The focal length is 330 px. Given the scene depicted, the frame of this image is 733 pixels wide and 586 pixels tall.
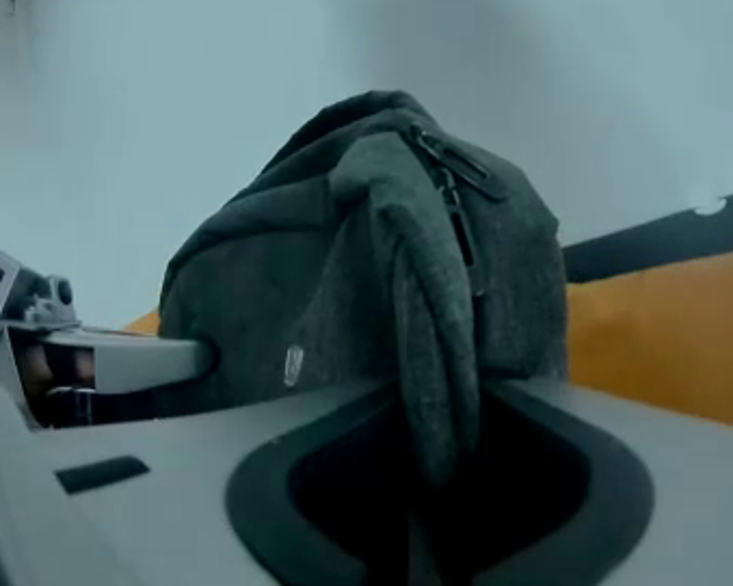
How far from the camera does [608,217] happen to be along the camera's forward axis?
0.356 meters

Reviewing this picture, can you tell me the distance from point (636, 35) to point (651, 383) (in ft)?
1.311

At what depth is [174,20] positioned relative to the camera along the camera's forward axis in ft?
1.850

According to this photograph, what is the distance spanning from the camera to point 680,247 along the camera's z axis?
0.281 m

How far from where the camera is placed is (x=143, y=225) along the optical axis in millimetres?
948

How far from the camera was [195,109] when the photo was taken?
0.633 metres

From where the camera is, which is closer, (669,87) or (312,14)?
(669,87)

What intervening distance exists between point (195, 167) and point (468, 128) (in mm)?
630

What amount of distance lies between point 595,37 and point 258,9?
0.571 meters

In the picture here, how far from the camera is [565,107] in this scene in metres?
0.315

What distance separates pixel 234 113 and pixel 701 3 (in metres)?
0.795

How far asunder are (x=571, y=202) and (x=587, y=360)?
0.238m

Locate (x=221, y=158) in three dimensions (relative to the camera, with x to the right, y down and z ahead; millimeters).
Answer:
(-319, -267, 652)

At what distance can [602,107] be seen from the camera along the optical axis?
0.291 meters

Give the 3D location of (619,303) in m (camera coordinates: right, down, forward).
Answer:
(0.225, 0.022, 0.245)

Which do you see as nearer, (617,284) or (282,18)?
(617,284)

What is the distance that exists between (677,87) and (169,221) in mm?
1116

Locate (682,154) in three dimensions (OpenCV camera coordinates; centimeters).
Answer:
(39.5, -15.4, 26.4)

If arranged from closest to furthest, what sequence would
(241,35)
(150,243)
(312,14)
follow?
(312,14), (241,35), (150,243)

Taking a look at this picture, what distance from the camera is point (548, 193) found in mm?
382

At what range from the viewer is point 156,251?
96.4 centimetres

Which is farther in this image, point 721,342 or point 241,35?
point 241,35

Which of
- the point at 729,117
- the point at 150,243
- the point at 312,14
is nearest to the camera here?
the point at 729,117
